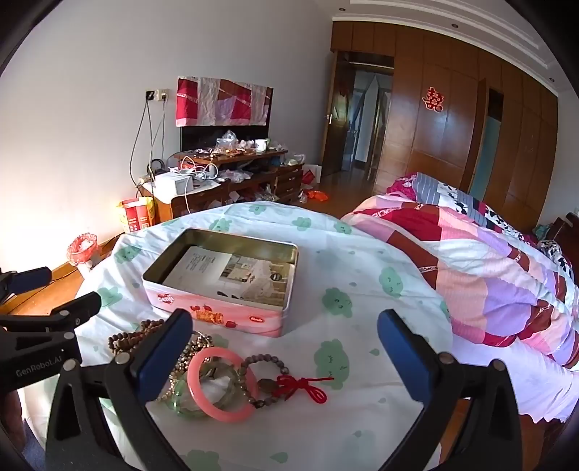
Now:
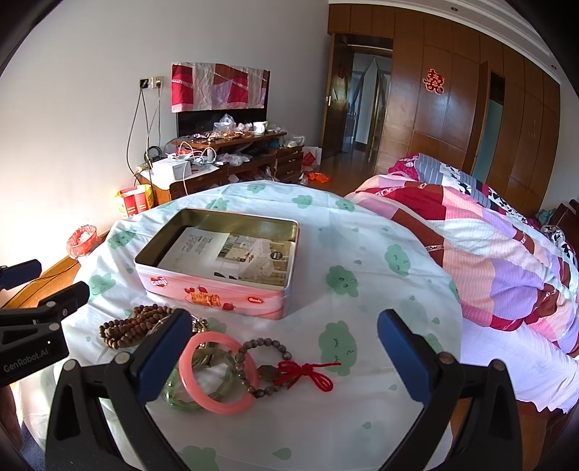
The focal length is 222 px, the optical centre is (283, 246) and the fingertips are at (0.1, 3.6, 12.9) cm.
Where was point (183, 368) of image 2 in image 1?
[191, 380]
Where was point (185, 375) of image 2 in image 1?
[192, 386]
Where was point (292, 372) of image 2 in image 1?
[289, 385]
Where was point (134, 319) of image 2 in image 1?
[142, 333]
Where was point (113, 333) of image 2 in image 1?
[122, 345]
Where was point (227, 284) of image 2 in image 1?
[230, 304]
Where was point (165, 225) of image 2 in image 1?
[171, 244]
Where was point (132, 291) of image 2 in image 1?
[138, 306]
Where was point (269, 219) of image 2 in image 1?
[269, 242]
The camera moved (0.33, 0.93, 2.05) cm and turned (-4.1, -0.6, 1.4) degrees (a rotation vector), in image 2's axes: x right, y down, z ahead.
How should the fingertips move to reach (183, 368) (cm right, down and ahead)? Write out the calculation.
In image 1: (191, 380)
Lens distortion: large, but it has little effect on this depth
With the camera's turn undone = (191, 380) rotated by (4.1, 0.6, -1.4) degrees = (200, 361)
Disparity in x = 200 - 183 = 17 px
Pixels from centre = 200 - 283 = -83 px
Depth = (focal length · move right - pixels from centre · move ahead) / disparity = (222 · 0.33 - (-83) · 2.05) / 17 = (73.26 - (-170.15)) / 17 = 243.41 / 17 = 14.3 cm
Right of the camera ≈ -7.8 cm
Down from the camera ≈ 9.5 cm
From the fingertips = (right, down, depth) - fingertips = (-7.8, 9.5, 14.3) - (0.1, 3.6, 12.9) = (-7.9, 5.9, 1.4) cm
Between the fingers? no
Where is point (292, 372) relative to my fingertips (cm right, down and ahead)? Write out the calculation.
In image 1: (289, 385)
Lens distortion: too large to triangulate
Estimated depth ≈ 18.0 cm
Right of the camera ≈ 0.9 cm
Down from the camera ≈ 11.5 cm
From the fingertips = (right, down, depth) - fingertips = (0.9, 11.5, 18.0) - (0.1, 3.6, 12.9) = (0.8, 7.9, 5.1) cm
Between the fingers? no
